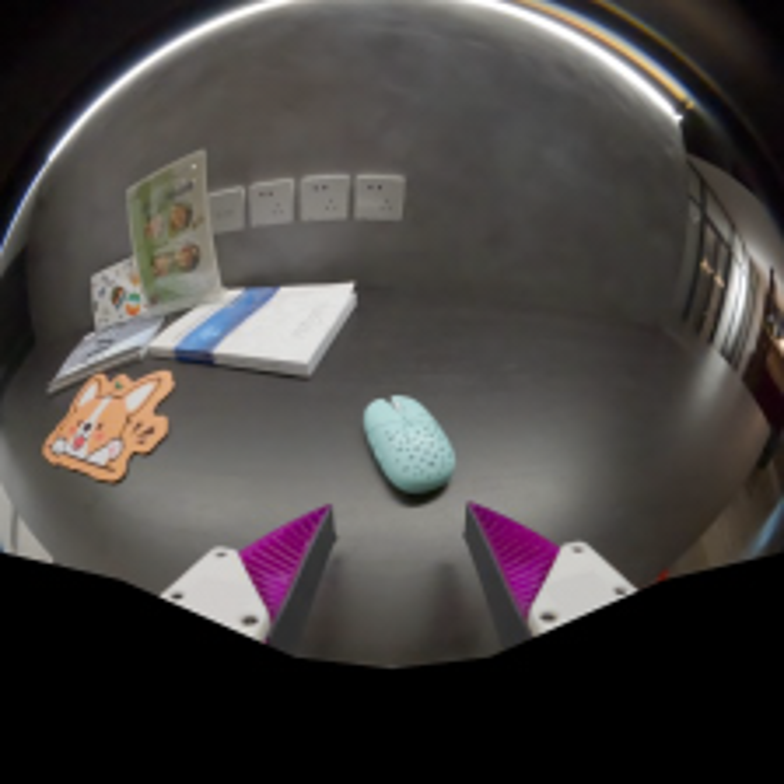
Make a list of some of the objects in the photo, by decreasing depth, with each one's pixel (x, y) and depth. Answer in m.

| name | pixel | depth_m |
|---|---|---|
| white wall socket | [379, 197] | 0.480 |
| white wall socket | [323, 197] | 0.470 |
| white wall socket | [271, 204] | 0.463 |
| white wall socket | [229, 204] | 0.445 |
| white and blue book | [274, 330] | 0.392 |
| green picture card | [169, 211] | 0.365 |
| light blue computer mouse | [407, 442] | 0.239 |

